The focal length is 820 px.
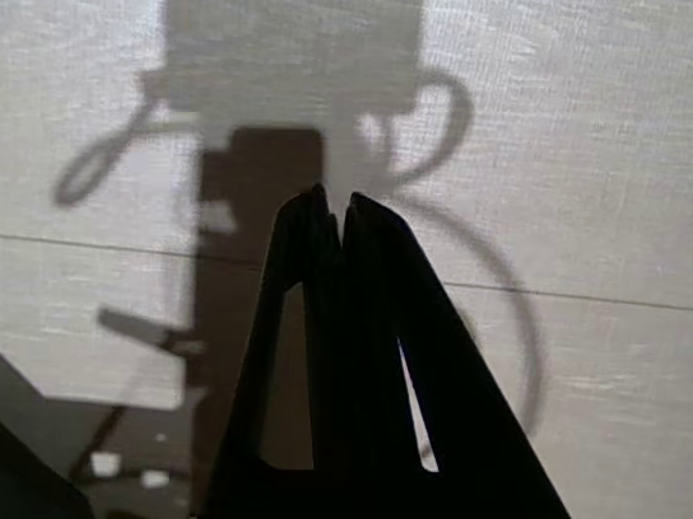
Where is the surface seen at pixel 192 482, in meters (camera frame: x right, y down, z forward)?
(-0.098, 0.141, 0.514)

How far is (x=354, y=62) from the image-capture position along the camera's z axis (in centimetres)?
41.7

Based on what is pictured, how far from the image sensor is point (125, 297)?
1.505 feet

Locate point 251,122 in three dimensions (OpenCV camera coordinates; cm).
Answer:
(-5.1, -7.2, 42.6)

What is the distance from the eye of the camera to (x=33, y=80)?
0.409 m

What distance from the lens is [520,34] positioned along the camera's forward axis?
16.43 inches

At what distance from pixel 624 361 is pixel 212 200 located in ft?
0.843

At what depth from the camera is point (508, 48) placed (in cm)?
41.9

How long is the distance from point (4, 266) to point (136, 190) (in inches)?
3.56

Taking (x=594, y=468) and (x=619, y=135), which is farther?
(x=594, y=468)

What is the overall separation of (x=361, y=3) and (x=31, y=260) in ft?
0.746

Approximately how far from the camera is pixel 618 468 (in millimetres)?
522

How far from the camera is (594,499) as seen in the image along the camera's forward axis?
0.529 metres

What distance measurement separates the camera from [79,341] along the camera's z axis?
468 mm

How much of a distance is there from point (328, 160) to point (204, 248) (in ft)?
0.277

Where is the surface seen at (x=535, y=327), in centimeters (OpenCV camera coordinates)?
(10.6, 3.8, 48.1)

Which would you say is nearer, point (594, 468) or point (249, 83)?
point (249, 83)

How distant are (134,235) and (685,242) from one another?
303 mm

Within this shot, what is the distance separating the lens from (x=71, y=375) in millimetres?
476

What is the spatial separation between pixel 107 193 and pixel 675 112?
302 millimetres
